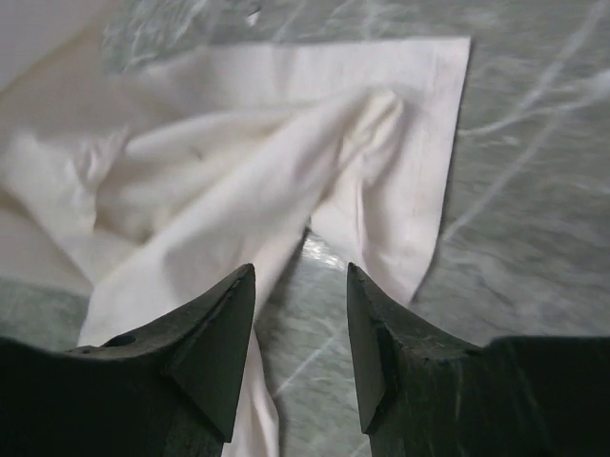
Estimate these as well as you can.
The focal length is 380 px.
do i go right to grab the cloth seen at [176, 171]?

no

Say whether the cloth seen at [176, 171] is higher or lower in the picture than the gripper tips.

higher

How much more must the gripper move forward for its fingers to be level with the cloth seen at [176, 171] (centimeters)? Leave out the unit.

14.1

